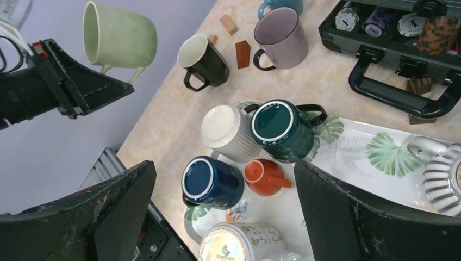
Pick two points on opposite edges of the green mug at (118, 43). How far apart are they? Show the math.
True size: about 10.8 cm
Edges: (83, 33), (155, 55)
Size in pixels = sqrt((155 - 83)^2 + (55 - 33)^2) = 75 px
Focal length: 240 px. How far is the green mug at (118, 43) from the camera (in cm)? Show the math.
Depth = focal length * true size / size in pixels = 240 * 10.8 / 75 = 34.6 cm
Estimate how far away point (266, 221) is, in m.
0.40
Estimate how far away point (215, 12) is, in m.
0.71
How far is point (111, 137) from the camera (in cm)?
74.8
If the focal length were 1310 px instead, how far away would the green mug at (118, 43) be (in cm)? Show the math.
Depth = focal length * true size / size in pixels = 1310 * 10.8 / 75 = 188.6 cm
